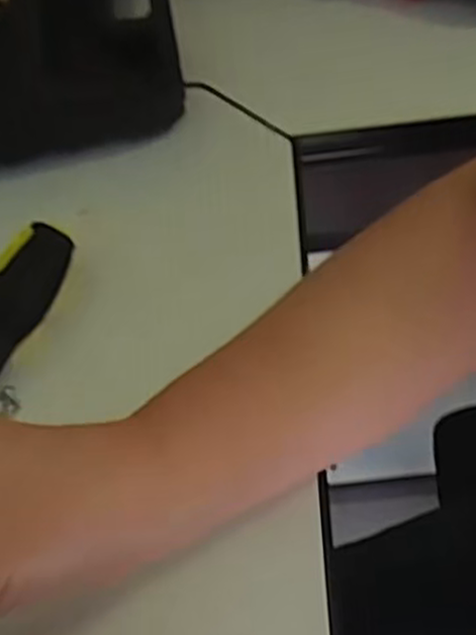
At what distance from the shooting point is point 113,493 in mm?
222

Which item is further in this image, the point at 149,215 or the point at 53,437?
the point at 149,215

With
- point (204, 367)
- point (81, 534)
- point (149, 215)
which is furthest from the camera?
point (149, 215)

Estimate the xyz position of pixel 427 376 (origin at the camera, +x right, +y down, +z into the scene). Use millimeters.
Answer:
(79, 25, 304)

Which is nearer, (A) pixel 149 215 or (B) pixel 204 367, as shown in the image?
(B) pixel 204 367

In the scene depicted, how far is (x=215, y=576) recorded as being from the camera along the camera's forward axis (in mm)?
307

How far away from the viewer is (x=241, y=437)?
0.832 ft

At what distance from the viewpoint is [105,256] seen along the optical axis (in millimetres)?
400

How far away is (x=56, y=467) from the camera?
0.219m

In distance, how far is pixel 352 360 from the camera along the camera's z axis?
0.916 feet

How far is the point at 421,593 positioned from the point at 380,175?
30.1 cm

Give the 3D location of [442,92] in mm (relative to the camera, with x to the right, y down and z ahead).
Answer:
(157, -171, 569)

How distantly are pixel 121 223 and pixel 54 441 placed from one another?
19.9 cm

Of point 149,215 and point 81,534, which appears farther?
point 149,215

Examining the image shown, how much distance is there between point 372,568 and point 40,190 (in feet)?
1.132

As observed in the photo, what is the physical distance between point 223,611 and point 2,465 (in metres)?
0.131

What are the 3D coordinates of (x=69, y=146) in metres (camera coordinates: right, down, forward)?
(-0.089, -0.092, 0.427)

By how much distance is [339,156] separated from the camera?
417mm

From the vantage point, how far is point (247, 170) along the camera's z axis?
41.7 centimetres

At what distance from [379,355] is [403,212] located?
7.0cm

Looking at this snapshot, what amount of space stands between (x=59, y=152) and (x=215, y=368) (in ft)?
0.687

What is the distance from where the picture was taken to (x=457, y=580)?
1.729ft

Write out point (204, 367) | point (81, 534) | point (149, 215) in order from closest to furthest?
point (81, 534), point (204, 367), point (149, 215)
